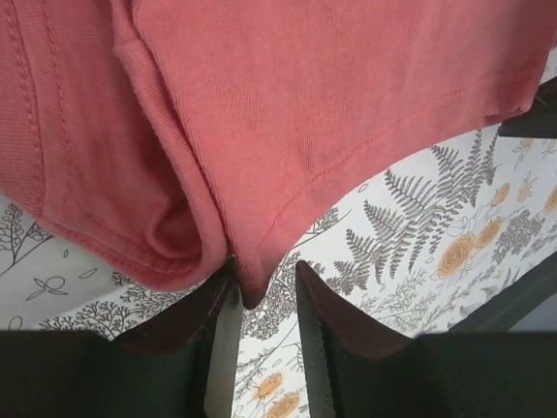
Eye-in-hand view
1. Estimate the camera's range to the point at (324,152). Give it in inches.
The camera is 5.6 in from the point at (324,152).
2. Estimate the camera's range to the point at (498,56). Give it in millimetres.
174 mm.
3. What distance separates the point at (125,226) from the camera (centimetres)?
Looks like 12.0 cm.
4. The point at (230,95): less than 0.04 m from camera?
no
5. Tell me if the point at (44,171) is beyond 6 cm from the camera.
yes
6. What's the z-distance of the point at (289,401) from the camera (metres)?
Depth: 0.264 m.
